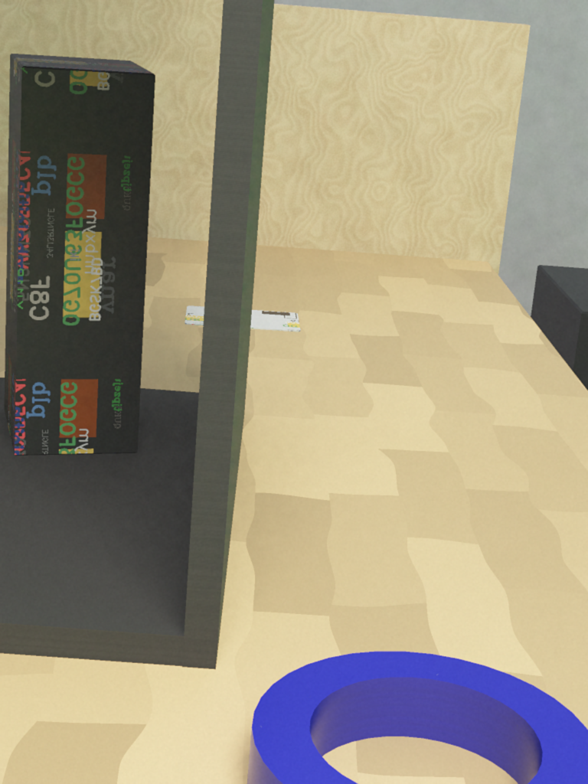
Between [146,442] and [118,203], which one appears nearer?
[118,203]

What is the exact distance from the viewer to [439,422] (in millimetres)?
833

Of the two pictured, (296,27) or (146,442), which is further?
(296,27)

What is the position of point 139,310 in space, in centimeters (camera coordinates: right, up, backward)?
(-7.7, 4.1, -67.9)

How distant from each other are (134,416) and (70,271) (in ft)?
0.272

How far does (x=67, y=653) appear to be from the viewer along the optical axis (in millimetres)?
521

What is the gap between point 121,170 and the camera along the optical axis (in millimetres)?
655

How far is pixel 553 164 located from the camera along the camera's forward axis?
159.65 inches

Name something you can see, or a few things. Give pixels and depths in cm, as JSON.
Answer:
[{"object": "box", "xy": [76, 253], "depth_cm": 66.1}]

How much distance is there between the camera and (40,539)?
1.943 ft

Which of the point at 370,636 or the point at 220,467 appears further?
the point at 370,636

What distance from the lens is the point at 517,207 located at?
162.89 inches

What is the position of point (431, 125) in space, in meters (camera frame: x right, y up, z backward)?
(0.129, 0.250, -1.277)

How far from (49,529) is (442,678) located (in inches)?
8.12

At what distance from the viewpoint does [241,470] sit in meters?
0.728

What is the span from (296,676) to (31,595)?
0.126 metres

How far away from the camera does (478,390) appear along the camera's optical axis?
2.968 feet

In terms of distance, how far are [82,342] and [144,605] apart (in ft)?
0.591
